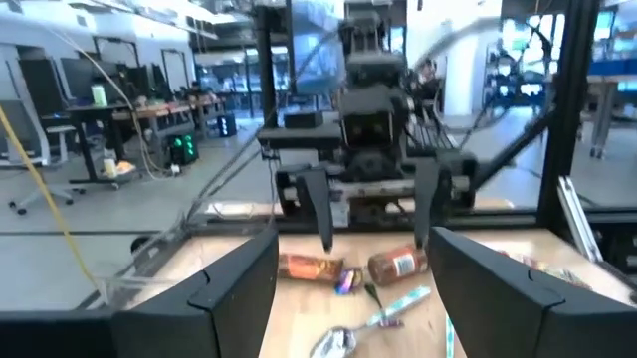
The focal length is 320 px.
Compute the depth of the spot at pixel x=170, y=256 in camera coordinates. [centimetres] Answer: ~58.6 cm.
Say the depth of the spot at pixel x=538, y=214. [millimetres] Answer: ~621 mm.
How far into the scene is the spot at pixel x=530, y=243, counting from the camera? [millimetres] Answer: ~572 mm.
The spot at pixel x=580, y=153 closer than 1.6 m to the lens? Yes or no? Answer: No.
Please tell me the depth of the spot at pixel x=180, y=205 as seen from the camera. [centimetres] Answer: ~315.8 cm.
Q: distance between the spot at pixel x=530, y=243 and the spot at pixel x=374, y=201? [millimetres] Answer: ~419 mm.
